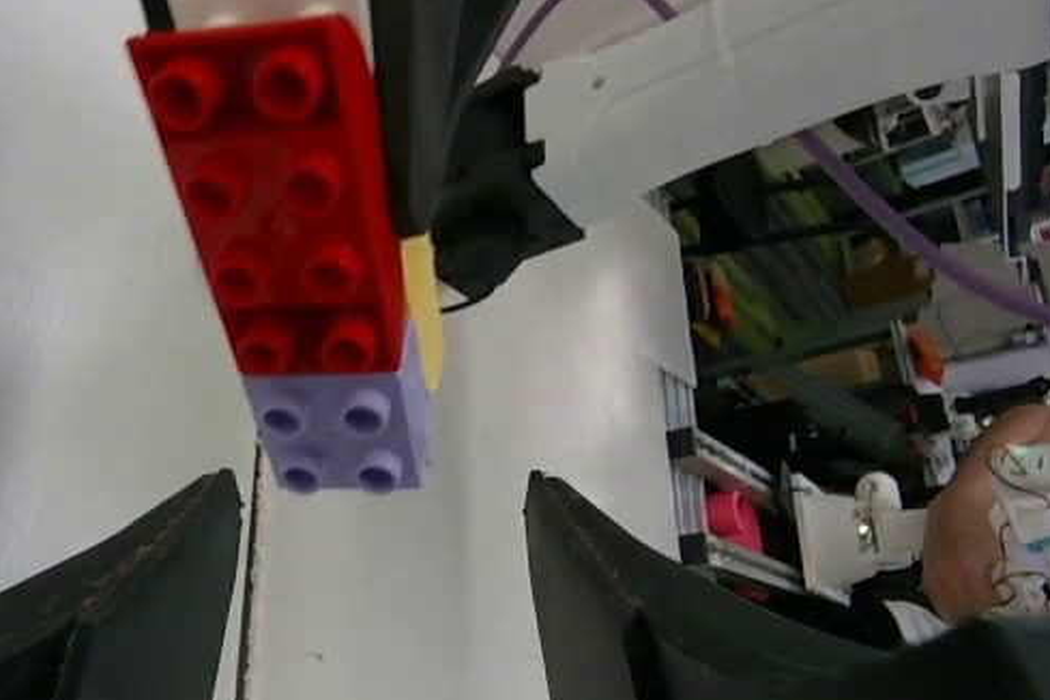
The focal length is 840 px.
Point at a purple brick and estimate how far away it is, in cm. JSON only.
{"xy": [333, 430], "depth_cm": 16.1}
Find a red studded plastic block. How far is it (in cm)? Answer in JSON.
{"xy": [263, 108], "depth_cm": 11.8}
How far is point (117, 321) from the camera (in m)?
0.385
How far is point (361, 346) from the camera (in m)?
0.143
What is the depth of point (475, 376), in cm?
59.6
